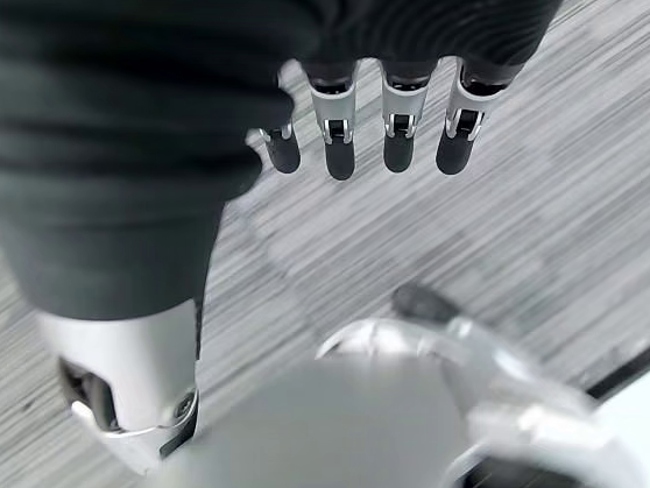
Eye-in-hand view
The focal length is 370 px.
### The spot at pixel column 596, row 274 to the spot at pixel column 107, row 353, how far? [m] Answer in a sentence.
The direct distance between the spot at pixel column 596, row 274 and the spot at pixel column 107, row 353 works out to 0.671 metres.

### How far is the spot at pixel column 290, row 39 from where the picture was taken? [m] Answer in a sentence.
The spot at pixel column 290, row 39 has a depth from the camera of 0.061 metres.

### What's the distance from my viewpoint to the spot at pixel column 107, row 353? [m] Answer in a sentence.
In camera coordinates, the spot at pixel column 107, row 353 has a depth of 0.062 metres.

